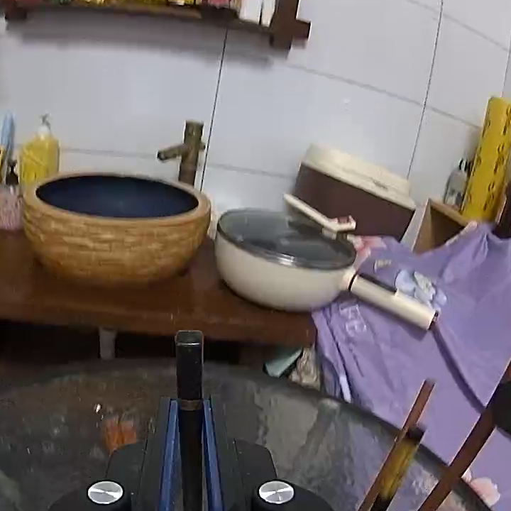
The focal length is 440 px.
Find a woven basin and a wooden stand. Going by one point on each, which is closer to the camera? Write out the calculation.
Woven basin: at (118, 227), depth ≈ 70.6 cm
Wooden stand: at (77, 292), depth ≈ 77.9 cm
Compare the depths: 70.6 < 77.9
Answer: woven basin
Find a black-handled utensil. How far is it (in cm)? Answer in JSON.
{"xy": [189, 387], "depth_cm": 11.8}
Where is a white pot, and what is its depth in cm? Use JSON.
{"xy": [284, 260], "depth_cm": 73.9}
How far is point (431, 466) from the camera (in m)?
0.496
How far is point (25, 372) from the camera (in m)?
0.934
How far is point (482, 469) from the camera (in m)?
0.604
